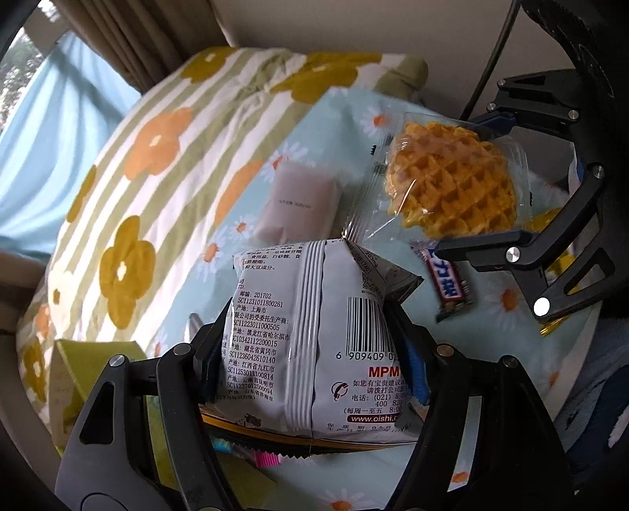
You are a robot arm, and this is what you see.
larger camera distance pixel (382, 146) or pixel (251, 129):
pixel (251, 129)
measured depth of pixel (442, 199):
12 centimetres
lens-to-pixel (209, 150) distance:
55 centimetres
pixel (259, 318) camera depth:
8 centimetres
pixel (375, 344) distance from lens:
7 centimetres
